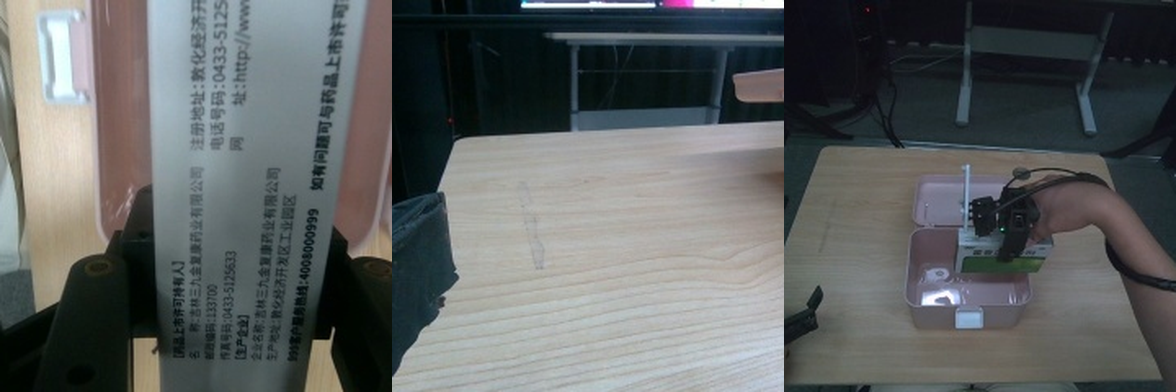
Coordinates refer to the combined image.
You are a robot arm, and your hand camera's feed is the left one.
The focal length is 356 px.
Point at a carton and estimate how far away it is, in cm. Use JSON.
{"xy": [254, 164], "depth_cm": 6.3}
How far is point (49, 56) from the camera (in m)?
0.187
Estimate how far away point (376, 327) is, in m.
0.061
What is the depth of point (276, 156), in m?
0.062
